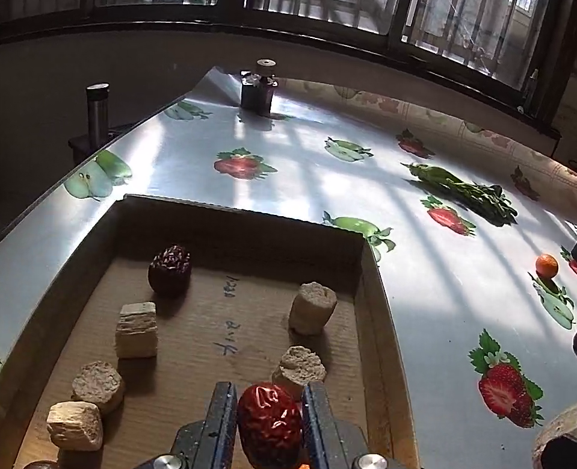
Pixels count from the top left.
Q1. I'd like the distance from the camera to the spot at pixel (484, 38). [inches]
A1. roughly 45.8 in

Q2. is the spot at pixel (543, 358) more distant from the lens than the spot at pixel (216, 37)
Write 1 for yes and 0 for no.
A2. 0

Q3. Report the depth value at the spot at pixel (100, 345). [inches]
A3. roughly 7.8 in

